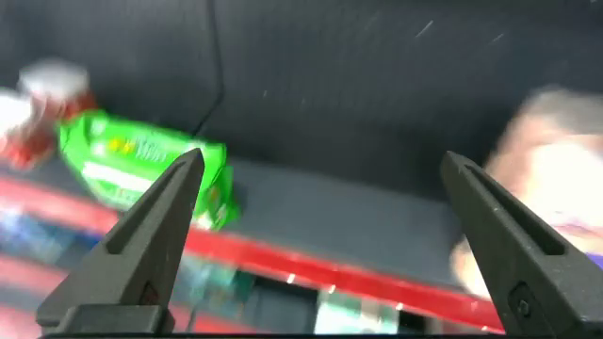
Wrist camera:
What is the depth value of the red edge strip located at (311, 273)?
39.7 cm
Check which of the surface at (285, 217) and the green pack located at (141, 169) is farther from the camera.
the surface at (285, 217)
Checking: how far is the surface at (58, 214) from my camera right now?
43.8 cm
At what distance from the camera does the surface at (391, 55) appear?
49.6 cm
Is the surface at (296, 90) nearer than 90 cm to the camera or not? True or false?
true
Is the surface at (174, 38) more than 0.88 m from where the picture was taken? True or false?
false
